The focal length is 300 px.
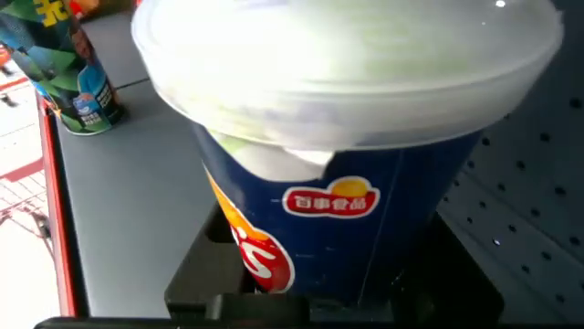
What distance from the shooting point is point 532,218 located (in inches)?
8.04

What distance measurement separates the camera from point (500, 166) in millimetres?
208

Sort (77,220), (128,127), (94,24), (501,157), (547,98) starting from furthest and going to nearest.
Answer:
1. (94,24)
2. (128,127)
3. (77,220)
4. (501,157)
5. (547,98)

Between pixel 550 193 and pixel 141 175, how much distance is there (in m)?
0.328

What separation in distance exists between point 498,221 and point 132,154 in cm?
33.8

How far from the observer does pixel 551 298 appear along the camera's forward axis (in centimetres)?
21.4

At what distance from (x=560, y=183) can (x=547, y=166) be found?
12mm

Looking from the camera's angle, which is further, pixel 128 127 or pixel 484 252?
pixel 128 127

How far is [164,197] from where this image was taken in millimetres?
282

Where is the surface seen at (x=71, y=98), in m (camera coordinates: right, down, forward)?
(-0.224, -0.067, 0.304)

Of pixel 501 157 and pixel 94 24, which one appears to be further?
pixel 94 24

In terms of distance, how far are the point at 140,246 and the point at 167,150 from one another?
0.109 meters

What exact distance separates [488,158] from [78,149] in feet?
1.252

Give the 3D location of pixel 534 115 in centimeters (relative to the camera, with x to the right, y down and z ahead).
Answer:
(14.1, -2.9, 17.8)

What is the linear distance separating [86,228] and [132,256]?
5.4 cm

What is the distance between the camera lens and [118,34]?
1.607 feet

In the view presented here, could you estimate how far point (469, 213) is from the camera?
0.243m

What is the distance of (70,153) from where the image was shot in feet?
1.042

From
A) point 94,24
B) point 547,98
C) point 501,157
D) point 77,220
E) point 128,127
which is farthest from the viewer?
point 94,24

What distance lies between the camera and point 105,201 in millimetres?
278

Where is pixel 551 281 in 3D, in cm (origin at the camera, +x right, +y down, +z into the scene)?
(17.7, 8.0, 20.9)

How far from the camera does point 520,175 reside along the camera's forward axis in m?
0.199

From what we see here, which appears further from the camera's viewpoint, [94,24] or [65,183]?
[94,24]
